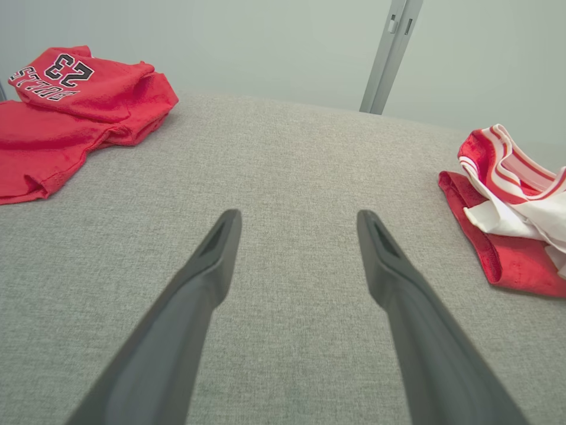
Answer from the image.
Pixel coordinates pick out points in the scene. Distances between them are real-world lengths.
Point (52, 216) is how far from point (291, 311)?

roughly 182 mm

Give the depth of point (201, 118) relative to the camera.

Roughly 338 mm from the viewpoint.

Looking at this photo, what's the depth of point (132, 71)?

292 mm or so.

